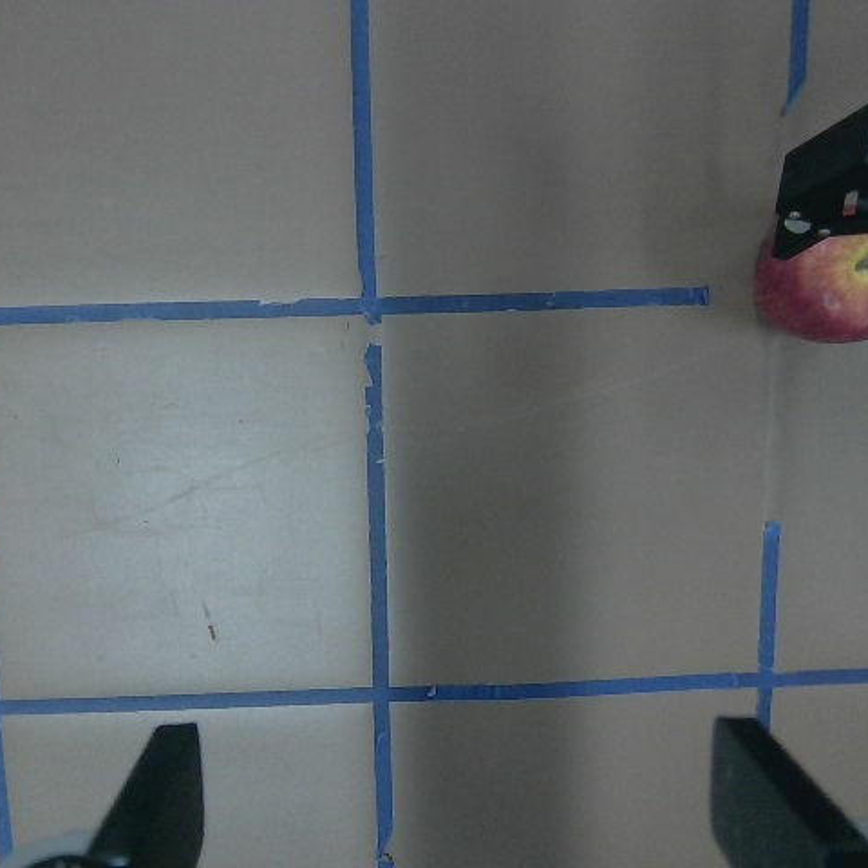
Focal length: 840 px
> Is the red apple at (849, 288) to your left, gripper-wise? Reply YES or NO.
NO.
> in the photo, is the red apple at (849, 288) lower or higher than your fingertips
Higher.
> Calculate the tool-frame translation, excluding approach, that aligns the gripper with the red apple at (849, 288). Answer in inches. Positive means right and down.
[8.6, -4.0]
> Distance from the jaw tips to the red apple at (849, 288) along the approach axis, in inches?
10.8
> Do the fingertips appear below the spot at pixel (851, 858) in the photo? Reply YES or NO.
NO.
